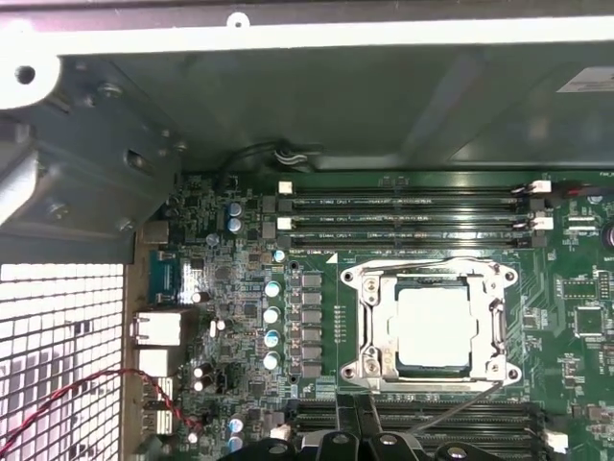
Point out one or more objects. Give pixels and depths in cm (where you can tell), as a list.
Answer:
- red-black cable (128, 372)
- cpu cover (370, 322): 21.8 cm
- green motherboard (577, 288): 21.9 cm
- mesh panel (58, 365)

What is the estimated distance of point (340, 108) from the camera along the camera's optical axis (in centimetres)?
15.1

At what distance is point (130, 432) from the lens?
7.69 inches

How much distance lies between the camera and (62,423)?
0.487 ft

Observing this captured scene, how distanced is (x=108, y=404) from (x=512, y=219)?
0.778 ft

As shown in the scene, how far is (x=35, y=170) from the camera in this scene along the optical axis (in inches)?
3.97

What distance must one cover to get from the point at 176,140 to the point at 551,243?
216 millimetres

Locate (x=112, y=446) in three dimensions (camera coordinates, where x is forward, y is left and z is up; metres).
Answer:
(0.183, 0.095, -0.103)

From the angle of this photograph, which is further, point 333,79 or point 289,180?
point 289,180

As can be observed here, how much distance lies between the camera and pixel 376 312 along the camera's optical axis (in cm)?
21.7

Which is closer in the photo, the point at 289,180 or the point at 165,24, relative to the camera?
the point at 165,24

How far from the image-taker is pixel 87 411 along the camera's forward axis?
0.164 metres

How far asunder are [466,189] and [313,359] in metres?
0.135

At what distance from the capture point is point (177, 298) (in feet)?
0.745

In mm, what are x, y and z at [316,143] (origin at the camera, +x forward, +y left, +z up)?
(194, -4, 47)

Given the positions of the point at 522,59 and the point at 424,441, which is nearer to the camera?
the point at 522,59

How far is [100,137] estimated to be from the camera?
125mm

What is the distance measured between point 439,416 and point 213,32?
21.9 centimetres
